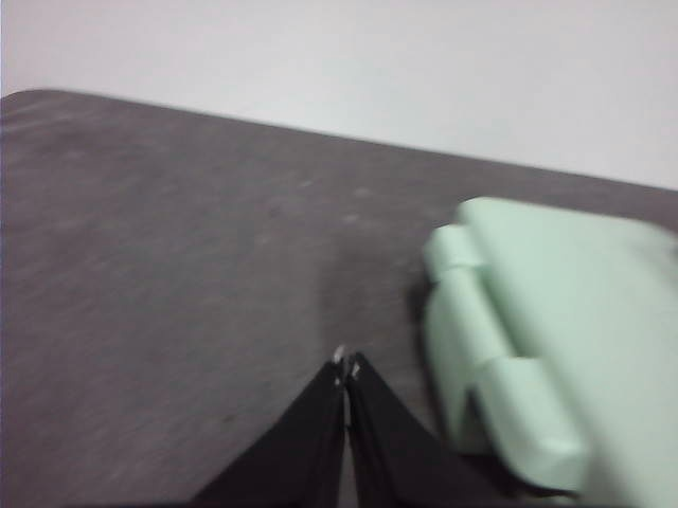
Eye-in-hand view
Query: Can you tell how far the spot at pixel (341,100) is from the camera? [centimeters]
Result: About 68.3 centimeters.
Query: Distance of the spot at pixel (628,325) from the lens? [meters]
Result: About 0.239 meters.
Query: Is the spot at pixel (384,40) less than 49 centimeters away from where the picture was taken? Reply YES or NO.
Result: NO.
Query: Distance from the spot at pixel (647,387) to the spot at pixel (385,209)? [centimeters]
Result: About 34.6 centimeters.
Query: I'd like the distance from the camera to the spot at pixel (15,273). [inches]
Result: About 12.7 inches.
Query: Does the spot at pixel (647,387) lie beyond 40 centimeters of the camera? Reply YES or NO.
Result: NO.
